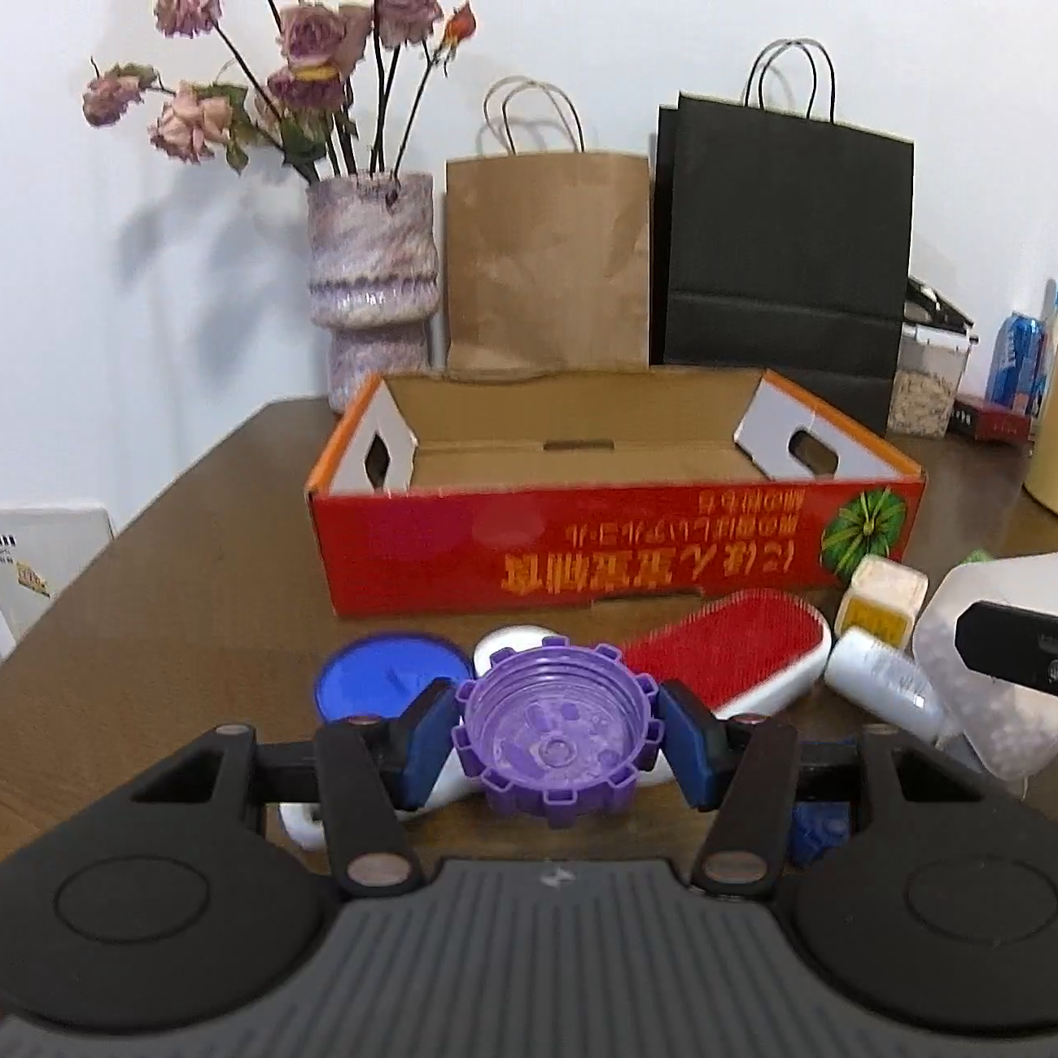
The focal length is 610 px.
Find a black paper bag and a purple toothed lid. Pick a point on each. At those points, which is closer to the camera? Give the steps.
Black paper bag: at (788, 237), depth ≈ 49.7 cm
Purple toothed lid: at (556, 733), depth ≈ 14.6 cm
Comparison: 14.6 < 49.7
Answer: purple toothed lid
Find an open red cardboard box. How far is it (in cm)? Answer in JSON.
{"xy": [613, 554], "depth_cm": 29.4}
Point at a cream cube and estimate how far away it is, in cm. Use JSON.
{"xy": [885, 599], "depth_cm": 26.4}
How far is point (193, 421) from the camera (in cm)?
68.6
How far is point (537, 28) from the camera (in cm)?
47.3
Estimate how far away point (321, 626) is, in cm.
29.1
